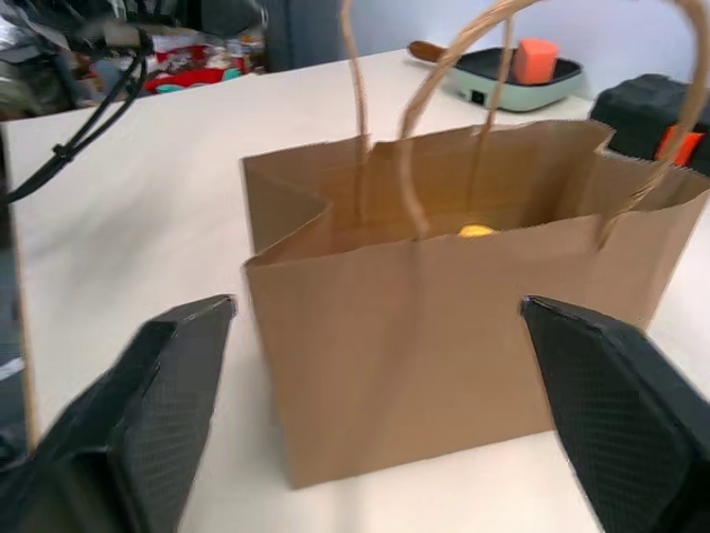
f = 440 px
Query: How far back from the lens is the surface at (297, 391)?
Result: Close to 0.19 metres.
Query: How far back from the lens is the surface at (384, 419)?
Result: Close to 0.21 metres.
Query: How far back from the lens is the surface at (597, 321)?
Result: Close to 0.08 metres.
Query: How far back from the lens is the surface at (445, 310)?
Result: Close to 0.18 metres.
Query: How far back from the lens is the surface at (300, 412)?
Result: Close to 0.19 metres.
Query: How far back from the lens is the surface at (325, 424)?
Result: Close to 0.20 metres.
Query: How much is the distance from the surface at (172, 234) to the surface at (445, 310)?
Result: Looks like 0.33 metres.
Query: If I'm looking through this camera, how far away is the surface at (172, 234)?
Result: It's about 0.42 metres away.
